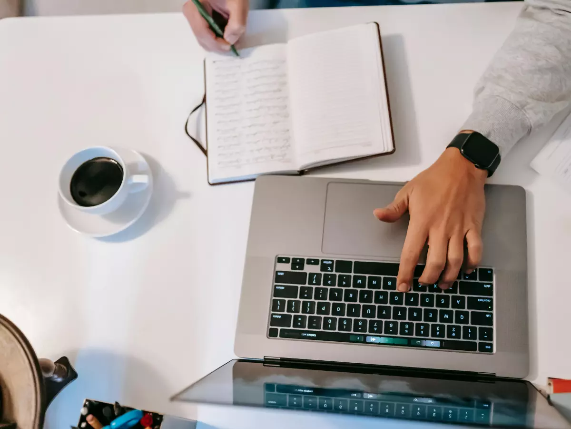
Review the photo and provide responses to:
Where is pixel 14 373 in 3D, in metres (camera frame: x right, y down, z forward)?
(-0.31, 0.18, 0.50)

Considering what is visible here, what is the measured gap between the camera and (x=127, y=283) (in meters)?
0.66

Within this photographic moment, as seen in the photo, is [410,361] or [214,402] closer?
[214,402]

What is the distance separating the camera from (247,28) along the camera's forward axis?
0.77m

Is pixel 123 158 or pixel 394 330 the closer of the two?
pixel 394 330

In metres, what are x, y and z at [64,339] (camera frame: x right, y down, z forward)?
(-0.33, 0.19, 0.65)

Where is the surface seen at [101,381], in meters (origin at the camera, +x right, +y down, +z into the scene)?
(-0.26, 0.24, 0.62)

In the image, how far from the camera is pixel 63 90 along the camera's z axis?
0.78 m

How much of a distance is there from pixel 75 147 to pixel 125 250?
0.71ft

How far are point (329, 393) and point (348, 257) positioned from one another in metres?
0.18

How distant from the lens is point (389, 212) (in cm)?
58

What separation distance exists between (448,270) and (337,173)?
8.6 inches

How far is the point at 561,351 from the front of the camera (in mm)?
556

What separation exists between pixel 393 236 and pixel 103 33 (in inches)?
25.4

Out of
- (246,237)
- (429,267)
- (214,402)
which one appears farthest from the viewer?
(246,237)

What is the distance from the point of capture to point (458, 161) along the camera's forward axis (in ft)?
2.00

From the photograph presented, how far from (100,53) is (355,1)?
1.63 feet

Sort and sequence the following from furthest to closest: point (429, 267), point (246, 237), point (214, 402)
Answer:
point (246, 237) > point (429, 267) > point (214, 402)

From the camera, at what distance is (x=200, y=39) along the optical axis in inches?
29.0

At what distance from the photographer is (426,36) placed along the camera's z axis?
721 millimetres

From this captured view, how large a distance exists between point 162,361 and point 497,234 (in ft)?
1.64

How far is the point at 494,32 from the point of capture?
71cm
